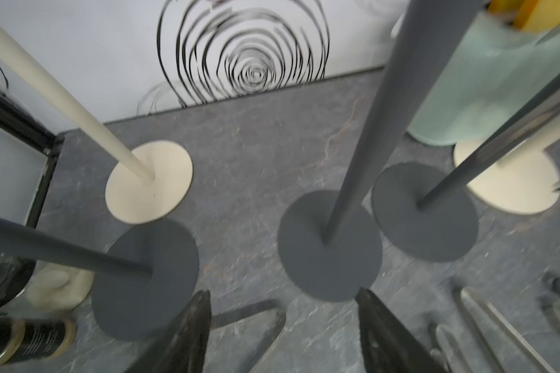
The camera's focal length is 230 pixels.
In the gripper frame, the vertical correction needed to align with the pole at x=34, y=74 is 61 millimetres up.
The left/right displacement of the pole at x=34, y=74 relative to the tool tip is 225 millimetres to the left.
Depth-wise, along the approach, the pole at x=34, y=74 lies in front of the fingers by 162 millimetres.
